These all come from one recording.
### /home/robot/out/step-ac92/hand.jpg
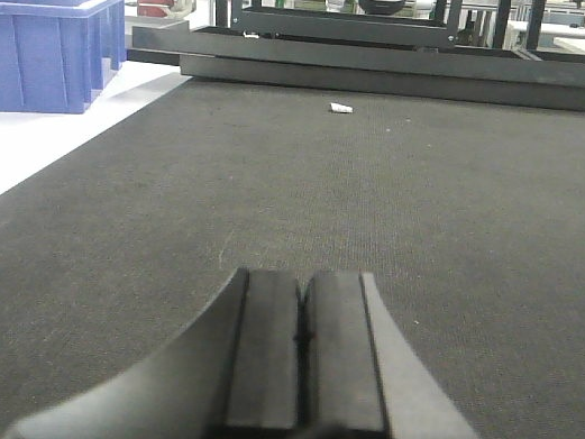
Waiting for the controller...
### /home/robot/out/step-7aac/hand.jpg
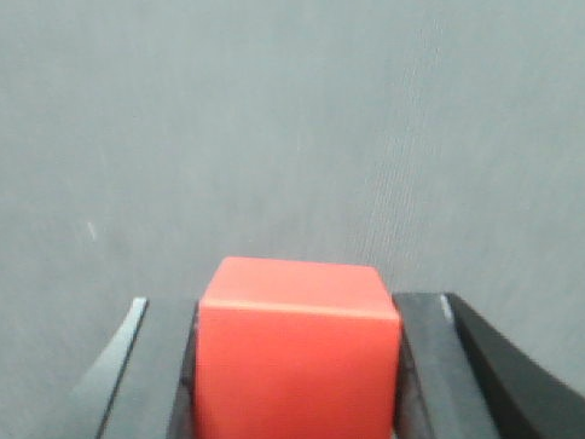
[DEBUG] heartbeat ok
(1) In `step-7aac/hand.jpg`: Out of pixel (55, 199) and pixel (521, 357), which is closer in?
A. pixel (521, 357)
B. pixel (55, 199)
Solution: A.
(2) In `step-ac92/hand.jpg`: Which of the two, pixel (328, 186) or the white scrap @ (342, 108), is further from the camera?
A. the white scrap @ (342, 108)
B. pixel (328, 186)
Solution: A.
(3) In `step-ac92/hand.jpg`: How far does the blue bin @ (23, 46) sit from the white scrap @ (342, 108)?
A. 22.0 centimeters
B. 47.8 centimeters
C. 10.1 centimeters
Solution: B.
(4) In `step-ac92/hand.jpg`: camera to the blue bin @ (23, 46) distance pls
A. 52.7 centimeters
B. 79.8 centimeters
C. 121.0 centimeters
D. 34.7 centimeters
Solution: B.
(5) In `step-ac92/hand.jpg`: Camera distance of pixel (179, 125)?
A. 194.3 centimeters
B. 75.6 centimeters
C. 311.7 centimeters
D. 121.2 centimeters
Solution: B.
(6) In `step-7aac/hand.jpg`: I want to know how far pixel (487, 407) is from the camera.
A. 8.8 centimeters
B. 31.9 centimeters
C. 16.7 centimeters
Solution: A.
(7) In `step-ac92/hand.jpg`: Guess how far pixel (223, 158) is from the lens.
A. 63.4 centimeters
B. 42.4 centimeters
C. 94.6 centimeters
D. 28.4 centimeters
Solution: A.
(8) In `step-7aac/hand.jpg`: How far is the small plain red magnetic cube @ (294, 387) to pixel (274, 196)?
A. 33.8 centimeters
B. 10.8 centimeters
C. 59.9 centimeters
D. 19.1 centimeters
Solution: D.
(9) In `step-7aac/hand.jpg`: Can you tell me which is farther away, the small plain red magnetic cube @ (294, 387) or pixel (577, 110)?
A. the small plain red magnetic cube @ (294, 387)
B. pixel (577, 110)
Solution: B.
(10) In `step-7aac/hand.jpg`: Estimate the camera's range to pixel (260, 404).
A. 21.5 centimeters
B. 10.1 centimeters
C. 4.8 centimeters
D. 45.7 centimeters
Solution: B.
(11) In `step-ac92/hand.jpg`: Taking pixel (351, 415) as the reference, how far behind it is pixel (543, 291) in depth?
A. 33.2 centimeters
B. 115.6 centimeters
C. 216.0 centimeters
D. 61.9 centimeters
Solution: A.
